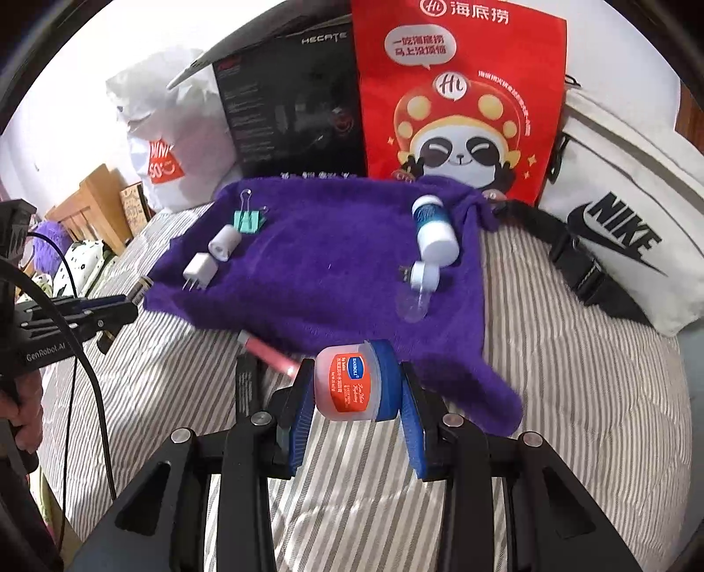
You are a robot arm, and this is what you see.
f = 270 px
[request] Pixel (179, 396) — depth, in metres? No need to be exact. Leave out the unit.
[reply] 0.19
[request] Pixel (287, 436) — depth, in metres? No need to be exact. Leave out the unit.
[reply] 0.07
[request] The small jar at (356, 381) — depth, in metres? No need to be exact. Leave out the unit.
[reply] 0.11
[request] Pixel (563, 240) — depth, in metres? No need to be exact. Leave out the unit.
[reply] 0.22
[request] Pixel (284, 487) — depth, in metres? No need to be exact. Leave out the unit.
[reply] 0.15
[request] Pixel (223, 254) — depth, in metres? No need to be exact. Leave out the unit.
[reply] 0.28
